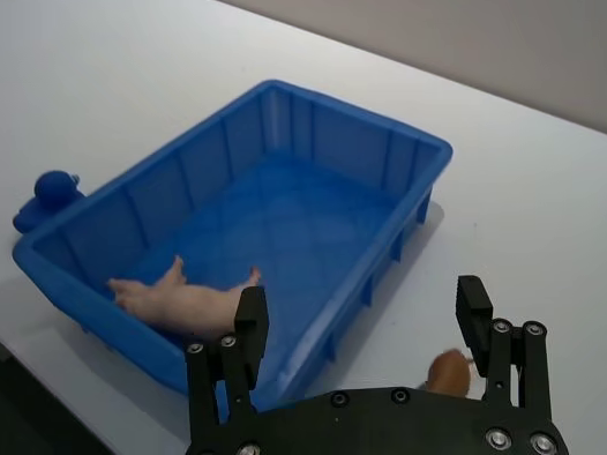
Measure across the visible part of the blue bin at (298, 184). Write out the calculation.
True size ≈ 18.3 cm
Edge pixels: (147, 158), (366, 304)
Apparent size = √((366 - 147)² + (304 - 158)²) = 263 px
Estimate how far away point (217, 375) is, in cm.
14.6
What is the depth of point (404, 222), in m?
0.29
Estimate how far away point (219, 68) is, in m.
0.56
